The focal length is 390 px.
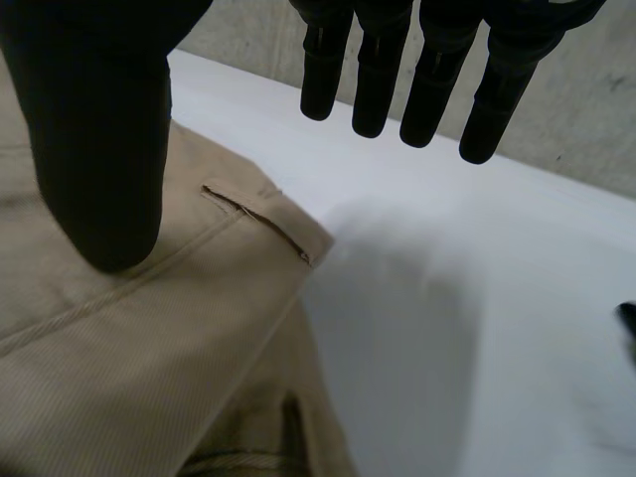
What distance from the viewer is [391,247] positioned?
23.7 cm

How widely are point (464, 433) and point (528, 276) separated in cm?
12.9

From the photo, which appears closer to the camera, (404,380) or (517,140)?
(404,380)

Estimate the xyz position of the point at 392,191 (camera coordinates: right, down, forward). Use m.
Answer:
(0.061, -0.035, 0.309)

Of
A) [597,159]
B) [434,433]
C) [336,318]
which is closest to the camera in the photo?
[434,433]

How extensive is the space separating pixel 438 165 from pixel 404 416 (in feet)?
0.981

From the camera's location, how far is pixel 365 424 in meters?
0.138

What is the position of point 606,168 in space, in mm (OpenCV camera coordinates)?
(333, -76, 441)

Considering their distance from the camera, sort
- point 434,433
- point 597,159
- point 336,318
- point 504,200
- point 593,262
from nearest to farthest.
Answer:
point 434,433 → point 336,318 → point 593,262 → point 504,200 → point 597,159

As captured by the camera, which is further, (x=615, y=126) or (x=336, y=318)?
(x=615, y=126)

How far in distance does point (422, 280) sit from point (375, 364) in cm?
6.9

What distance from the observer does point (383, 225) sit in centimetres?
25.9

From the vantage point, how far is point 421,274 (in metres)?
0.217

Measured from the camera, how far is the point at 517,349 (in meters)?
0.180

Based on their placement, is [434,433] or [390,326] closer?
[434,433]

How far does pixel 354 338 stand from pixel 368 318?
0.59 inches

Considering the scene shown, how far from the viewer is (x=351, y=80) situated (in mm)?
533

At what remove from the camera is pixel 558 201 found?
1.232ft

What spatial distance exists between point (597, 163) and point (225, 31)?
53.3 centimetres

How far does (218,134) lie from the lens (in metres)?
0.348

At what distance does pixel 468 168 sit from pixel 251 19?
38.4cm

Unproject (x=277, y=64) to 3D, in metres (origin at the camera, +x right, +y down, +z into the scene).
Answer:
(-0.054, -0.251, 0.573)

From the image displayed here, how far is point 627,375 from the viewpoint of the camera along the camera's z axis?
17.8 cm
